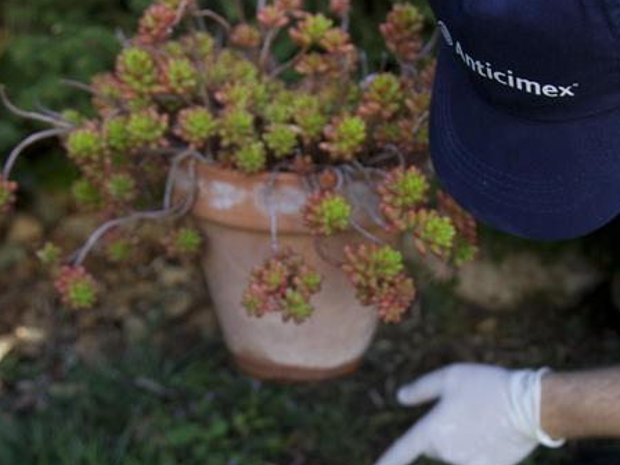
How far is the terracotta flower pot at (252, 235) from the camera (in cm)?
184.1
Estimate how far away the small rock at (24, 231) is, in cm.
290.0
